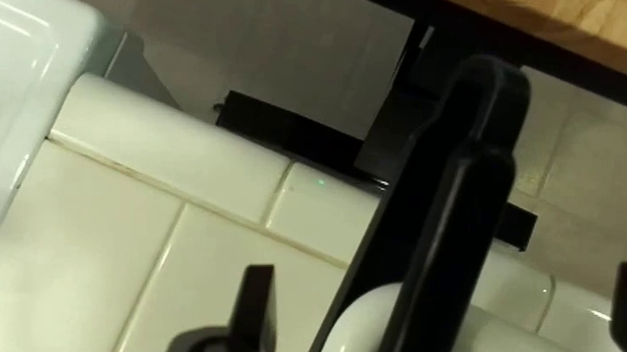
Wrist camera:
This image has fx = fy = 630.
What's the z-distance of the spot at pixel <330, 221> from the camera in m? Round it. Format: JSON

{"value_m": 0.3}

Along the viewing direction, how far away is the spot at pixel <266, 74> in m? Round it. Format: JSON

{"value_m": 1.3}

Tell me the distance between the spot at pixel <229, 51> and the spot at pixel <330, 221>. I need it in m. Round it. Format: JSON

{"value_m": 1.1}

